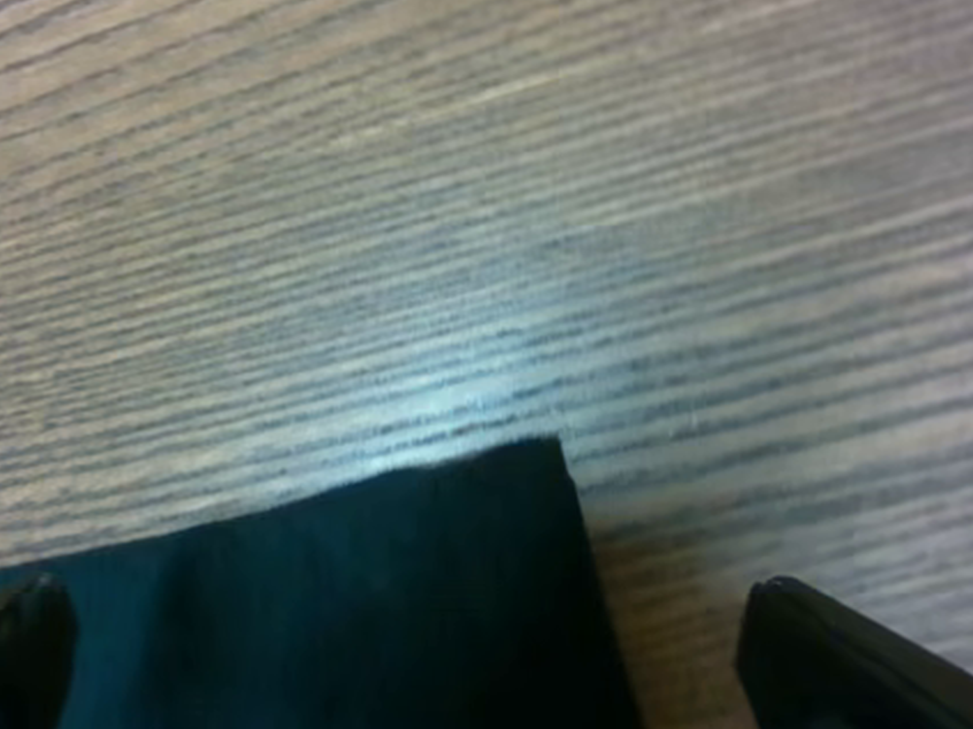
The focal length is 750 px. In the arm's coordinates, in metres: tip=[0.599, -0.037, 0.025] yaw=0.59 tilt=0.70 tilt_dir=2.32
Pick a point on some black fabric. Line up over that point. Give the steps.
Black fabric: at (369, 622)
Spot straight below the gripper: (428, 600)
Error right in the picture ≈ -0.010 m
Error up in the picture ≈ -0.004 m
Picture right, in the arm's axes = (cos(yaw), sin(yaw)) = (cos(0.59), sin(0.59)) = (0.831, 0.556)
Picture up, in the arm's axes = (-sin(yaw), cos(yaw)) = (-0.556, 0.831)
Move = error right · picture right + error up · picture up = -0.010 · (0.831, 0.556) + (-0.004) · (-0.556, 0.831) = (-0.006, -0.009) m
Goal = tip + move = (0.599, -0.037) + (-0.006, -0.009) = (0.593, -0.046) m
Distance to move = √((-0.006)² + (-0.009)²) = 0.011 m
Lined up already (within 0.02 m)? 0.011 < 0.02, so yes
